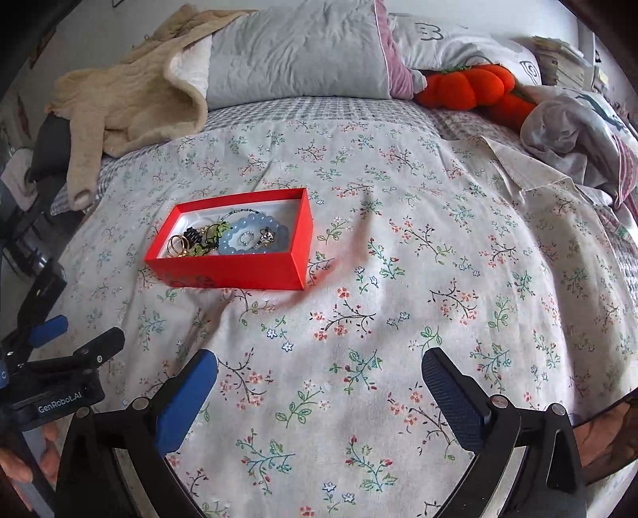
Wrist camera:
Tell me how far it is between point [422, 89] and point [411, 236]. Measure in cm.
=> 60.8 cm
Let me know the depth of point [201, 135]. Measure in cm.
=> 44.0 cm
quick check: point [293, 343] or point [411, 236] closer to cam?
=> point [293, 343]
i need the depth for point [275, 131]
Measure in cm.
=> 42.5 cm
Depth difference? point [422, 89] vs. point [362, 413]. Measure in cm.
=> 34.7 cm
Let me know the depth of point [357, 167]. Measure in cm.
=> 38.8 cm
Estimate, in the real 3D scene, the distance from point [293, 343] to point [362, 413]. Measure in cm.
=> 8.5 cm
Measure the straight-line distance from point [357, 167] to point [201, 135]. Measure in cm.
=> 36.3 cm
